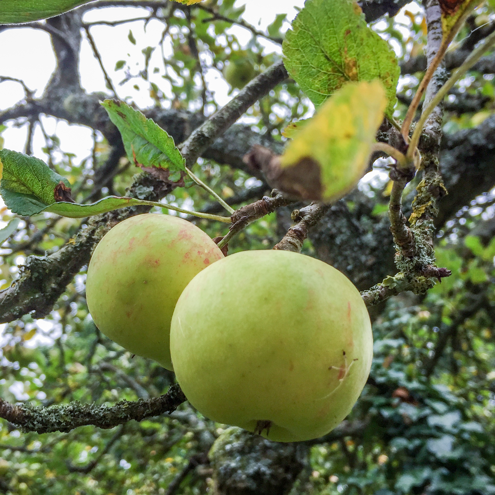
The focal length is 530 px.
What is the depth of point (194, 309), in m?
0.20
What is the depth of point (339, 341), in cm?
19.3
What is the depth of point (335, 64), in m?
0.21
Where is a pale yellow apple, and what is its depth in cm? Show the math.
Location: (272, 344)
Edges: (174, 313), (368, 373)
Span in the image = √((368 - 174)² + (373 - 313)²) = 203 px
True span ≈ 7.4 cm
Depth = focal length × true span / span in the image = 530 × 7.4 / 203 = 19.3 cm
